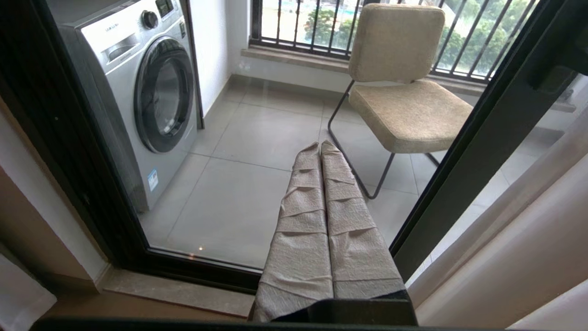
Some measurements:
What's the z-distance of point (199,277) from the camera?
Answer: 1152 mm.
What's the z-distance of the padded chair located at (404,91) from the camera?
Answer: 1683 mm.
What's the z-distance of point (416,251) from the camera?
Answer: 818 mm.
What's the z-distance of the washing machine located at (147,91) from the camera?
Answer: 1076 mm.
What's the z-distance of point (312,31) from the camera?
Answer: 2066 mm.
